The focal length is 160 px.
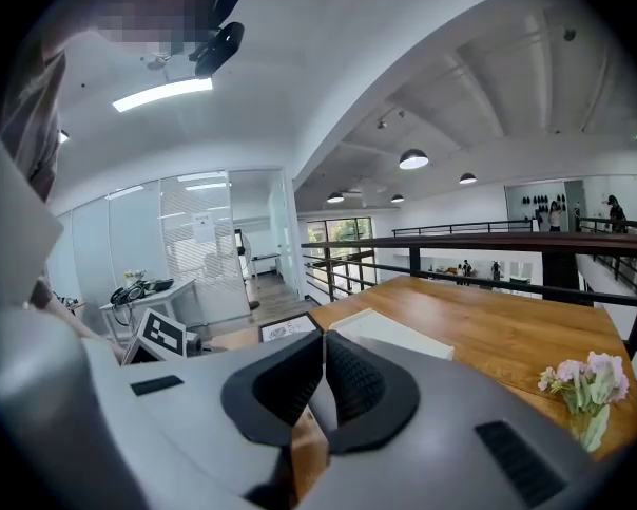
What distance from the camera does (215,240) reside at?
2.235 m

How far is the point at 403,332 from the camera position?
0.302 meters

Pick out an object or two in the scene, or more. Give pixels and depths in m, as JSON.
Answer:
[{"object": "box", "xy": [394, 334], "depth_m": 0.305}]

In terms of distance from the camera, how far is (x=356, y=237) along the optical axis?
7278 mm

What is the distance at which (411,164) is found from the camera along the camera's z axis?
7.529 feet

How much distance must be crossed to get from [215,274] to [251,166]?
1819 millimetres

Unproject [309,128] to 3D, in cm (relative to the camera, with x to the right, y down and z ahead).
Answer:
(-14.1, -173.2, 185.7)

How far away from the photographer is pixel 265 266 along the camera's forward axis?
17.495 feet

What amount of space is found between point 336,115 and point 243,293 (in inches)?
105.37

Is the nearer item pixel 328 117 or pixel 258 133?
pixel 328 117

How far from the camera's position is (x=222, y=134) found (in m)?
2.126

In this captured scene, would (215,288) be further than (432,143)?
No

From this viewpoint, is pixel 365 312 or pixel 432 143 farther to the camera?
pixel 432 143

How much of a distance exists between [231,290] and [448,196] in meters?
7.609

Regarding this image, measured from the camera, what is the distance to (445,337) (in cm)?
32.7

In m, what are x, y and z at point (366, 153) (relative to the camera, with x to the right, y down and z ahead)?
(1.455, -3.150, 4.341)

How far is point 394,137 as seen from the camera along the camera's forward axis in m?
3.481

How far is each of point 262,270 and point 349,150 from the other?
469.9 cm
